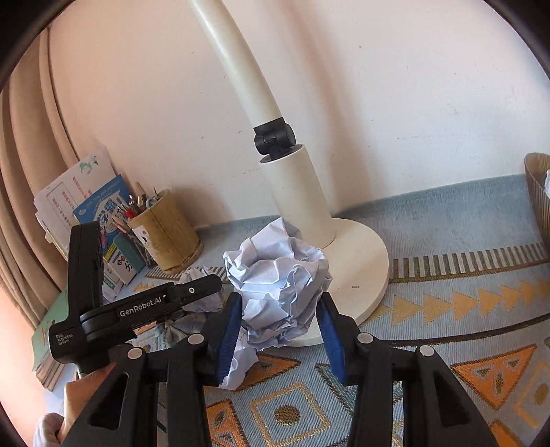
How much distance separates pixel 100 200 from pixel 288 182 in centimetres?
42.2

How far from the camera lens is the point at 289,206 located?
0.20 meters

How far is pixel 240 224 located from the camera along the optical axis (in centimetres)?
35.1

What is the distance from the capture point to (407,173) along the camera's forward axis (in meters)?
0.20

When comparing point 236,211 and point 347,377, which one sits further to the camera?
point 236,211

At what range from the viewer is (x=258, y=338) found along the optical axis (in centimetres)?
11.2

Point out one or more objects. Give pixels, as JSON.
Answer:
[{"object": "ribbed brown bowl", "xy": [536, 193]}, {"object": "mat", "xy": [464, 309]}]

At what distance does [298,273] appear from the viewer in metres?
0.10

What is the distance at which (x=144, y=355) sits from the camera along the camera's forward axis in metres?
0.06

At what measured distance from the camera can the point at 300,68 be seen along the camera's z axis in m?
0.16

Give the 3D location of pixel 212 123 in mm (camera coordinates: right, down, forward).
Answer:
(-89, -162, 249)

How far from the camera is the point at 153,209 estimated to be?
0.913 feet

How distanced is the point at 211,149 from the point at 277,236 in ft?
0.77

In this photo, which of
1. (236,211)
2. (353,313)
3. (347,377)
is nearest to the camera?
(347,377)

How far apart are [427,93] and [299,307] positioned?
0.23 meters

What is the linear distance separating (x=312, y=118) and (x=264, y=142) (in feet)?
0.25

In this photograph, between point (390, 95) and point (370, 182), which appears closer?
point (390, 95)

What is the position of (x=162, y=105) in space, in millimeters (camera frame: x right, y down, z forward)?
(-183, -215, 248)
